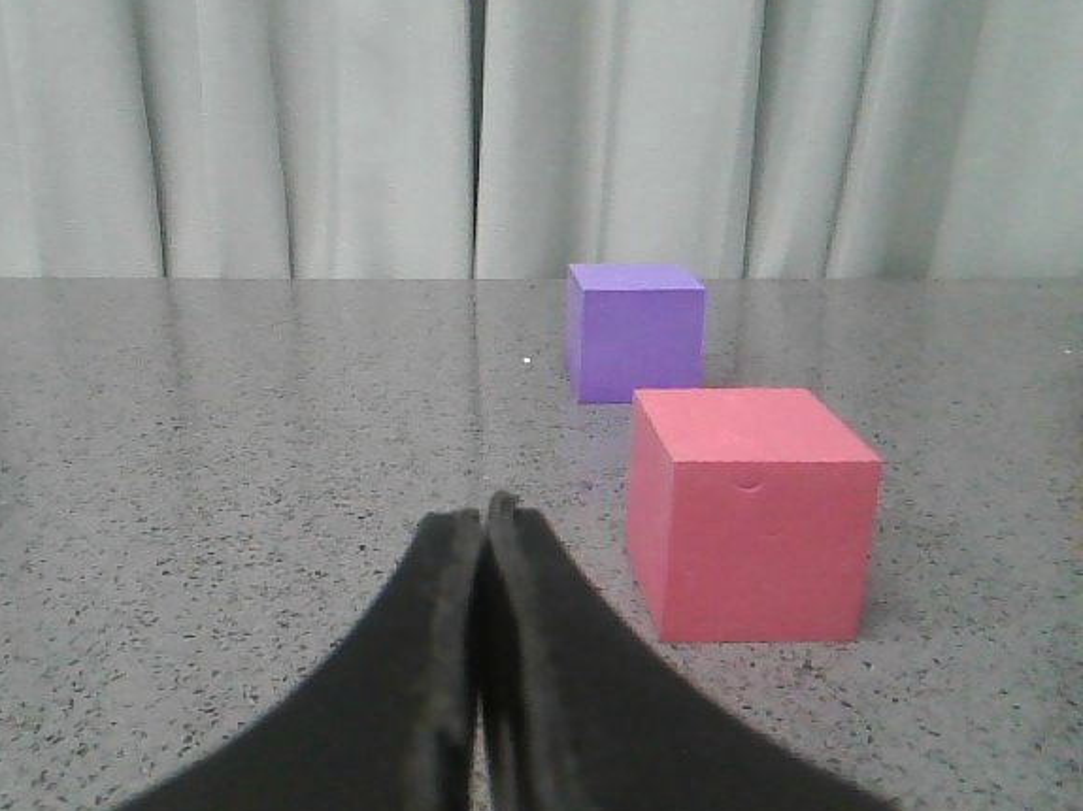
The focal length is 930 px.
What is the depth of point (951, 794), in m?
0.231
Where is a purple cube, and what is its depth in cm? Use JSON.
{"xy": [636, 315], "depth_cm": 45.9}
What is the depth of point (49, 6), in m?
0.623
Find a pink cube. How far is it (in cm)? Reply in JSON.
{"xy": [753, 485], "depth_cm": 27.1}
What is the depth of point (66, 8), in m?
0.624
